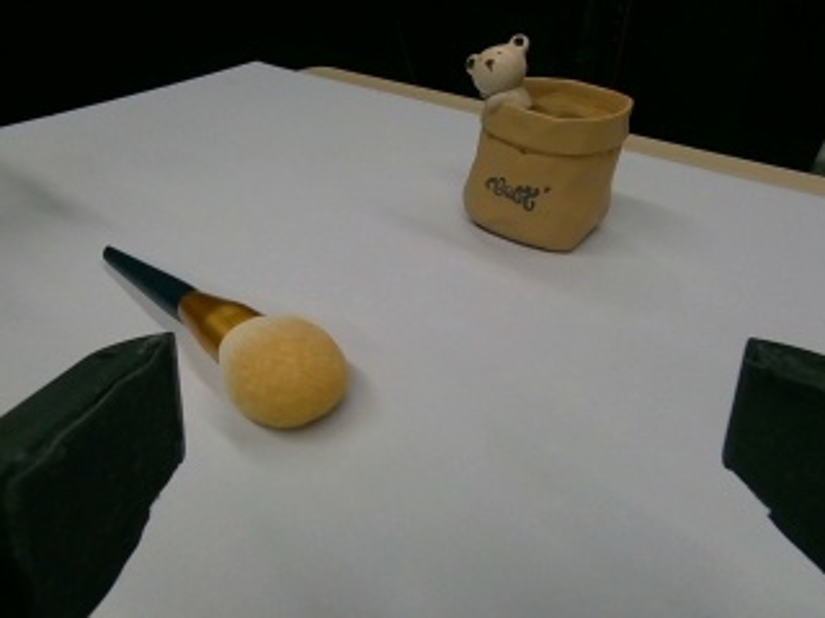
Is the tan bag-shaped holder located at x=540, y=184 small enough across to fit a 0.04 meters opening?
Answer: No.
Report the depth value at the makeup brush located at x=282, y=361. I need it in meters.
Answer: 0.21 meters.
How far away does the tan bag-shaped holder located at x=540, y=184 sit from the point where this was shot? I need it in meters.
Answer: 0.30 meters.
